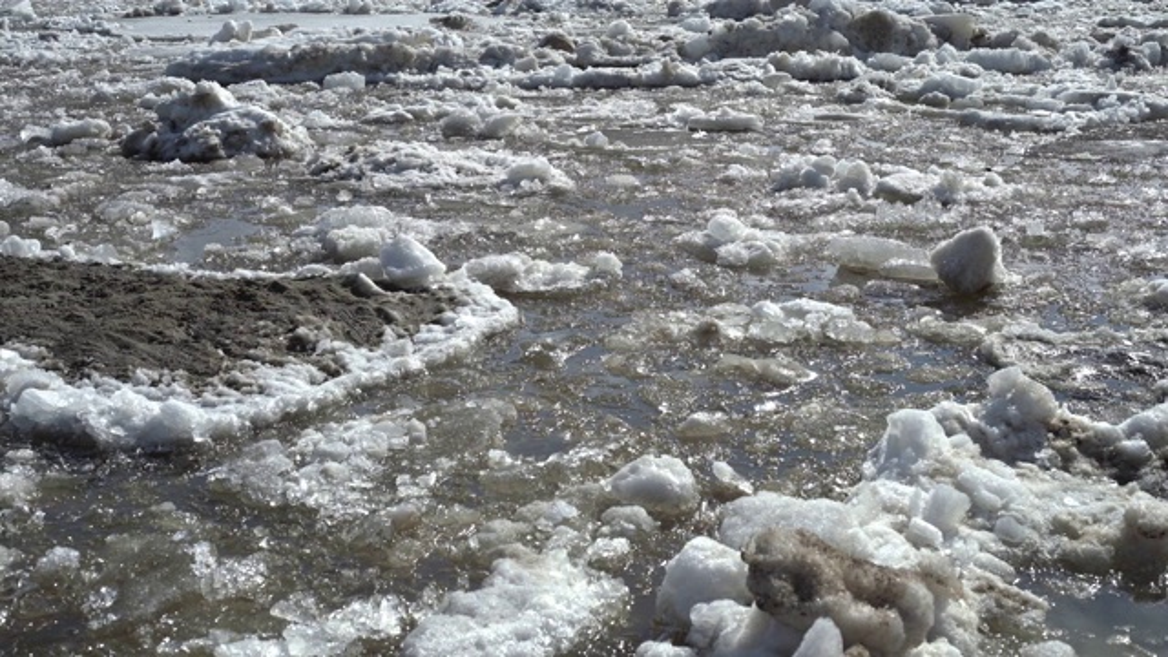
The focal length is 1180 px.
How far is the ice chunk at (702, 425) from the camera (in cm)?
388.9
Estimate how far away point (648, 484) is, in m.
3.396
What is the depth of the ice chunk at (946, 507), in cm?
316.6
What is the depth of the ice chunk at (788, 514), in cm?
306.4
